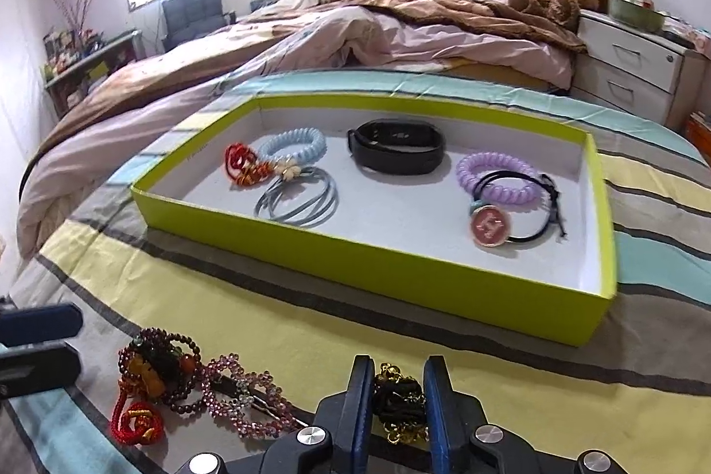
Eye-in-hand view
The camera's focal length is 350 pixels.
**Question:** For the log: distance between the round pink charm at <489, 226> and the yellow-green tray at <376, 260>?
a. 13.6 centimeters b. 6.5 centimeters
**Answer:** b

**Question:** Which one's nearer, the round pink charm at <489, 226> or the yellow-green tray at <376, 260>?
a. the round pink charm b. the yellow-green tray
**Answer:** b

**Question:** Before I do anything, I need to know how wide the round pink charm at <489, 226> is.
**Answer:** 2.1 centimeters

